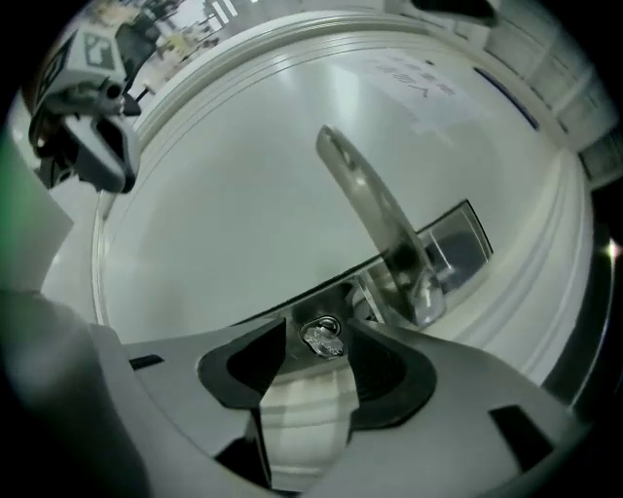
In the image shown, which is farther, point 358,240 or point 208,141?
point 208,141

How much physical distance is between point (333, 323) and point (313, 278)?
46 mm

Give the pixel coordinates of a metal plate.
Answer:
(457, 244)

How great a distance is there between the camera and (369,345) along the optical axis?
77 mm

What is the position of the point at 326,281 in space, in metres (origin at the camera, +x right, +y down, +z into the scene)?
(0.013, 0.033, 0.139)

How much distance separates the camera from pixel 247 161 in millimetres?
176

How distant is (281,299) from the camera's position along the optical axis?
0.473ft

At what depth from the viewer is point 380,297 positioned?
117 mm

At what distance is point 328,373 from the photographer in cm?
11.7

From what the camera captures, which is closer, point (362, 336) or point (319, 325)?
point (362, 336)

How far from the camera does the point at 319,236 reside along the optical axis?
14.7 centimetres

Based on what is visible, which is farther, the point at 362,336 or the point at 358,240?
the point at 358,240

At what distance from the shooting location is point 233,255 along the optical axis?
16.1 cm

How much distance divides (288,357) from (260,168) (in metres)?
0.223

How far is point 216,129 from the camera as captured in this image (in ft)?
0.667

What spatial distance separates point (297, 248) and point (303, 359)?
0.370 feet

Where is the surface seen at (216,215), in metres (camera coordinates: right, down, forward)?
(-0.129, -0.043, 0.173)

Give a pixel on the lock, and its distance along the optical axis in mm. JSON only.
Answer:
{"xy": [333, 322], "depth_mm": 123}

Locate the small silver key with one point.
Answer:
(321, 341)

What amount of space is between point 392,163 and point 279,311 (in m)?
0.202
